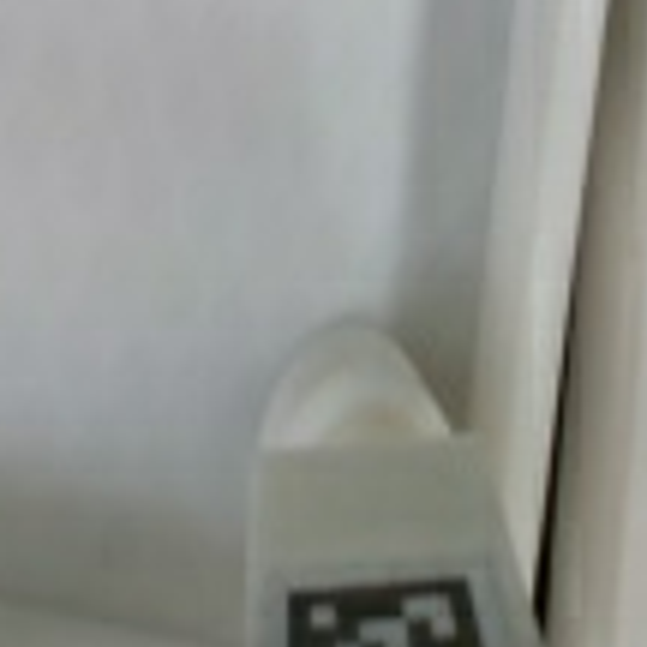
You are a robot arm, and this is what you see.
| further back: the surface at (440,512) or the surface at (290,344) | the surface at (290,344) |
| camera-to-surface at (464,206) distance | 16 centimeters |
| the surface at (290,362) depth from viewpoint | 16 centimeters |
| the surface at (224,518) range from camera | 16 centimeters |
